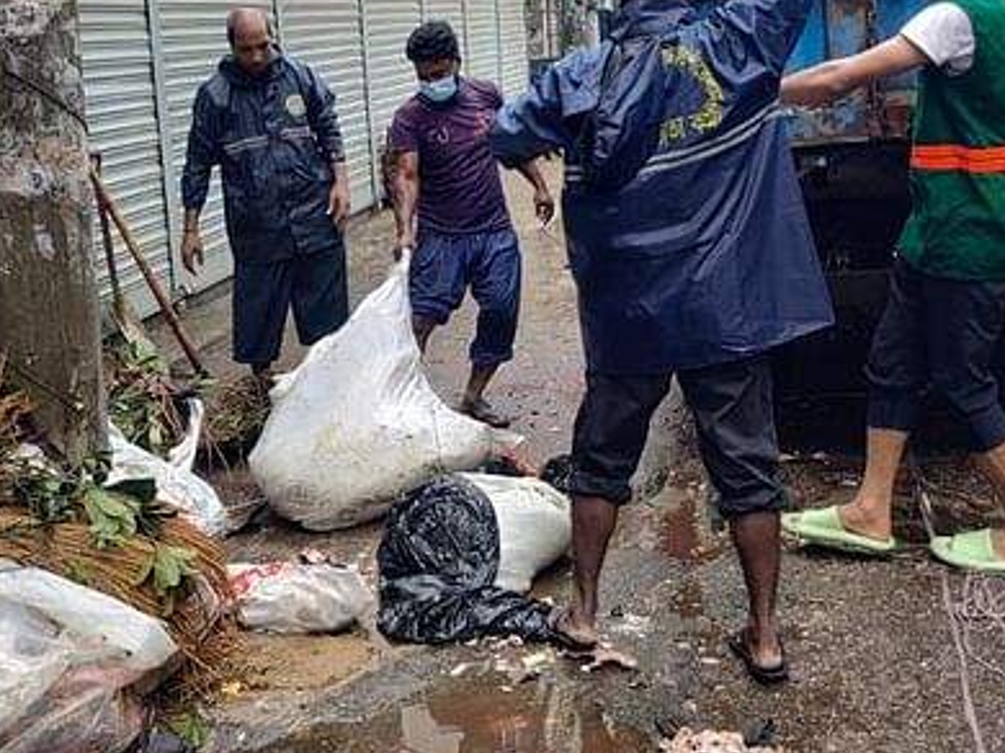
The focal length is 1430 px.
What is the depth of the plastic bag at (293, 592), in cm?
396.7
